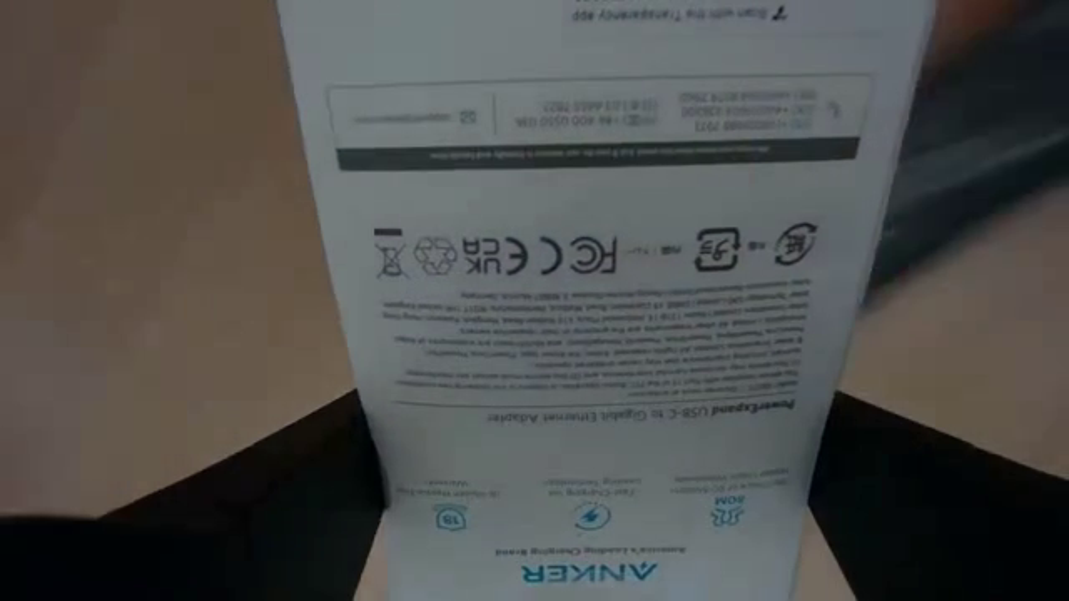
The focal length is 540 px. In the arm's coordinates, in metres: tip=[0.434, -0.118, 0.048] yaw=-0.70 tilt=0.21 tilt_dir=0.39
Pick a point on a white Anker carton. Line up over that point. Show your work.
White Anker carton: pixel (603, 301)
Spot straight below the gripper: (589, 401)
Offset right in the picture: about -0.004 m
Offset up in the picture: about 0.025 m
Picture right, in the arm's axes = (cos(yaw), sin(yaw)) = (cos(-0.70), sin(-0.70)) = (0.765, -0.644)
Picture up, in the arm's axes = (-sin(yaw), cos(yaw)) = (0.644, 0.765)
Move = offset right * picture right + offset up * picture up = -0.004 * (0.765, -0.644) + 0.025 * (0.644, 0.765) = (0.013, 0.022) m
New position = tip + move = (0.434, -0.118) + (0.013, 0.022) = (0.447, -0.096) m
Length of the move = sqrt(0.013^2 + 0.022^2) = 0.026 m
Already lined up (within 0.02 m)? 0.026 >= 0.02, so no
